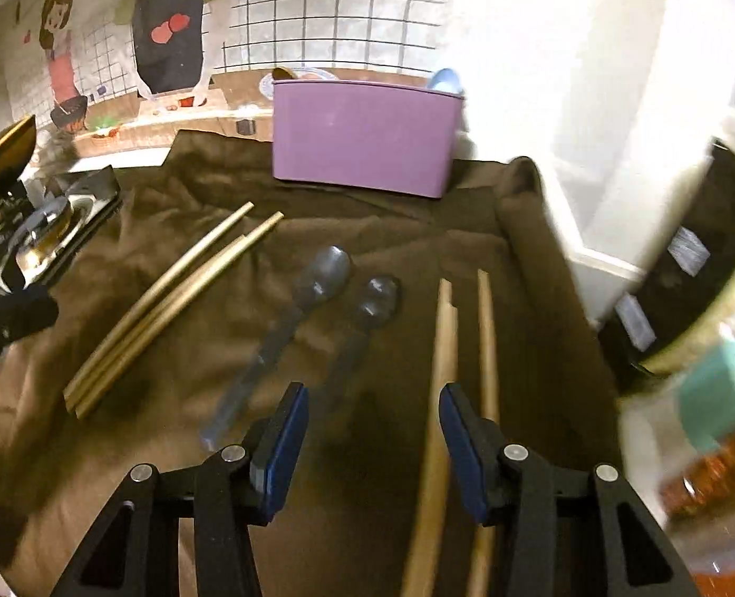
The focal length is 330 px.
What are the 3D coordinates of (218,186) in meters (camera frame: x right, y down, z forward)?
(-0.164, -0.123, 0.316)

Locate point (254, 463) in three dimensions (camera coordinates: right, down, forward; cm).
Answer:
(-2.8, 4.0, 6.8)

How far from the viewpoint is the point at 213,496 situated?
5.5cm

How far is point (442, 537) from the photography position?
12.7 centimetres

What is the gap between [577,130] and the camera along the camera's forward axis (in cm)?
23.3

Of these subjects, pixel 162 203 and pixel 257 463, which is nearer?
pixel 257 463

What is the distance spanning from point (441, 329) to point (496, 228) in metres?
0.127

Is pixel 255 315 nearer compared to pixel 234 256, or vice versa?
pixel 255 315

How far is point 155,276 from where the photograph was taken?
9.25 inches

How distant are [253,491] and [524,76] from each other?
41.9 cm

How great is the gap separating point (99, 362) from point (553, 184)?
17.25 inches

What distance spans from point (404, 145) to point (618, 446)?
286 mm

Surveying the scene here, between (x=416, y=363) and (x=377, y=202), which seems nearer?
(x=416, y=363)

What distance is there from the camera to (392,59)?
11.91 inches

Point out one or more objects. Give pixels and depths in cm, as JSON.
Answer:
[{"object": "purple organizer", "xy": [363, 136], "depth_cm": 27.6}]

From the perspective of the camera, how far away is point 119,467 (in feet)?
0.436

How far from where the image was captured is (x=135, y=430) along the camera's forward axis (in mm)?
151

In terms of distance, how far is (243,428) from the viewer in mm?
163
